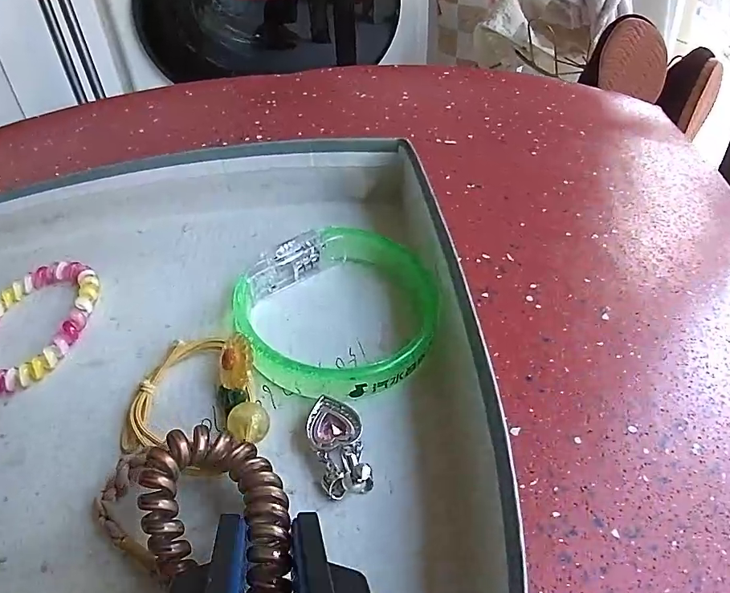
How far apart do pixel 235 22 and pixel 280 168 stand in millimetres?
795

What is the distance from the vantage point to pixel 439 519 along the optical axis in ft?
0.45

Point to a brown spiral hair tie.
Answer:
[214, 491]

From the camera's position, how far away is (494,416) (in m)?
0.13

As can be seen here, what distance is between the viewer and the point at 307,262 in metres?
0.20

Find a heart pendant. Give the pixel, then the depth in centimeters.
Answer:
(337, 443), 14.6 centimeters

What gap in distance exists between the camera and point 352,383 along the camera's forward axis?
0.509ft

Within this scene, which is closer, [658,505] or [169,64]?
[658,505]

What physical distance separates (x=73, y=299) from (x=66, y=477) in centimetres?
8.7

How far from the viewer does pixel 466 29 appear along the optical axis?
0.95 metres

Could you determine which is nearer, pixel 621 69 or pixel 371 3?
pixel 621 69

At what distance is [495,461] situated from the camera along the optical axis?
123mm

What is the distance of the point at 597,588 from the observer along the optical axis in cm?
12.7

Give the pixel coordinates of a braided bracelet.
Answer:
(116, 500)

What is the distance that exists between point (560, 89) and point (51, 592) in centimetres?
46.1

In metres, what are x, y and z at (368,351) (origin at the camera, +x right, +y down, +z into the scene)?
(0.001, 0.020, 0.178)

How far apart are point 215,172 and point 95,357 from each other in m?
0.10

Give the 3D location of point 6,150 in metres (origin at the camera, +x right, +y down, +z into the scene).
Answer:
(-0.275, -0.138, 0.313)

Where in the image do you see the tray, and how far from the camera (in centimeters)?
[479, 371], 14.1 centimeters

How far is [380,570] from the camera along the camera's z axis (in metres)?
0.13

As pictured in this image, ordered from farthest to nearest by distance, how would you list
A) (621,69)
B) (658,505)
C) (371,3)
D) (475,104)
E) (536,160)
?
(371,3)
(621,69)
(475,104)
(536,160)
(658,505)
